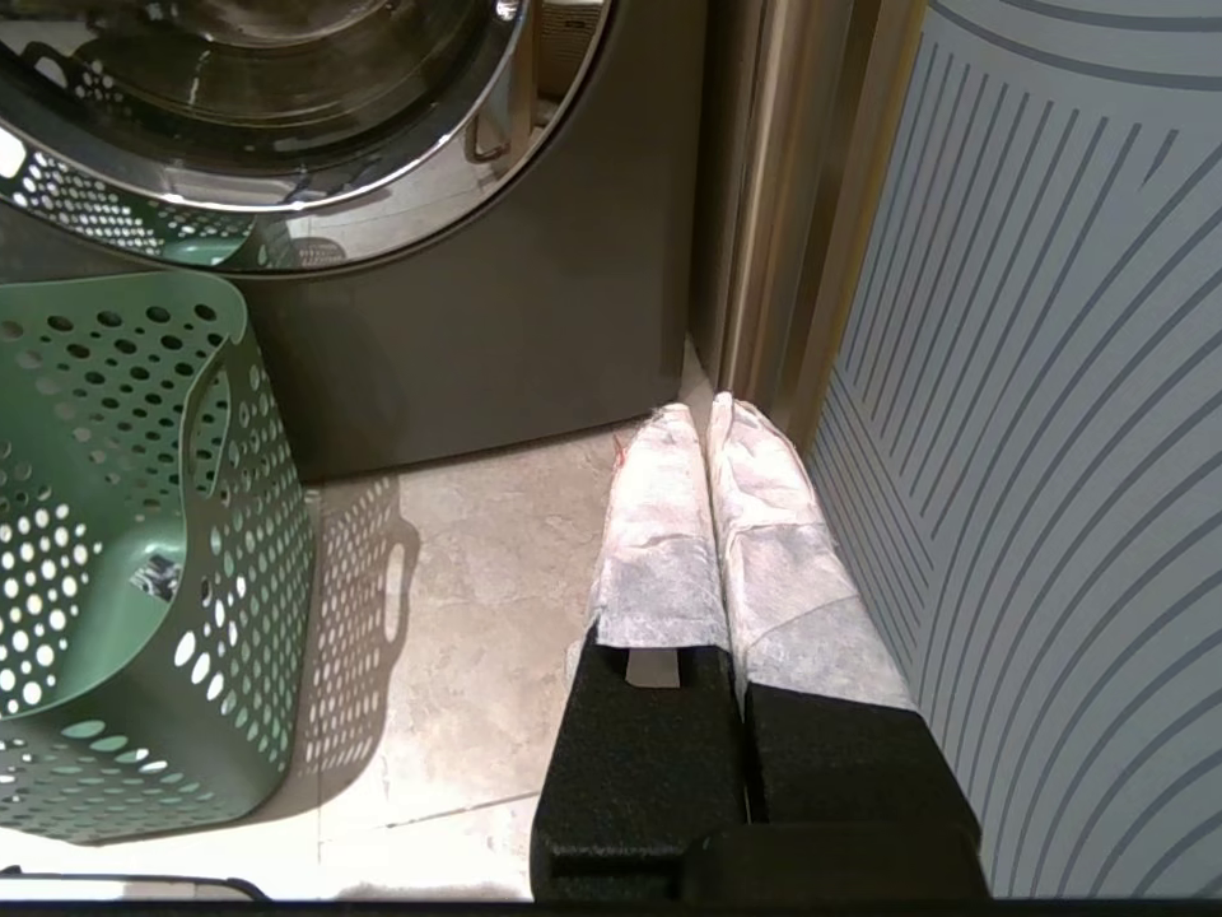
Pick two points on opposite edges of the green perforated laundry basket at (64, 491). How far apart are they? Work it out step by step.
Real size ≈ 43.0 cm
Edges: (64, 283), (64, 838)
Apparent size = 838 − 283 = 555 px
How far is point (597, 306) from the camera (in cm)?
78.8
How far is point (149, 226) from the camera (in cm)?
61.7
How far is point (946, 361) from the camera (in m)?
0.312
